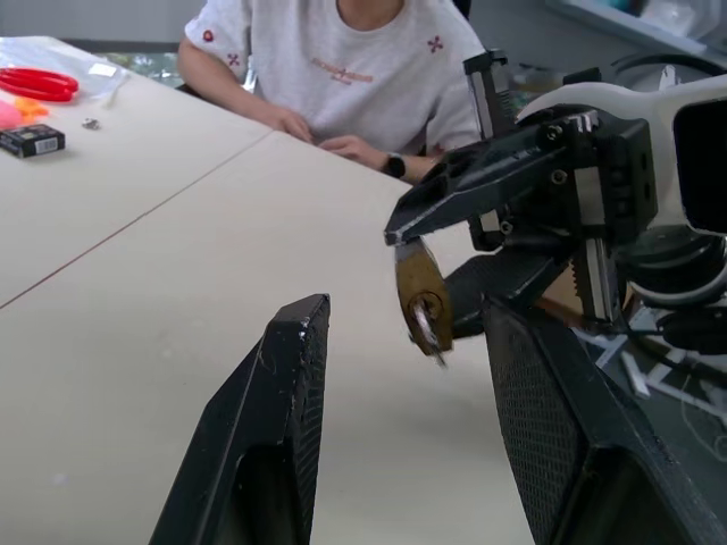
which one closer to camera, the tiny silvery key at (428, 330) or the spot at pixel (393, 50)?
That would be the tiny silvery key at (428, 330).
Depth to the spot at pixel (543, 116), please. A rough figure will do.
The spot at pixel (543, 116) sits about 15 centimetres away.
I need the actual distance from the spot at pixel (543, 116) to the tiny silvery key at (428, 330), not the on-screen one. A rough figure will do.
~9 centimetres
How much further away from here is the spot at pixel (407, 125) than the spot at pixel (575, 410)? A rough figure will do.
Depth difference is 76 centimetres.
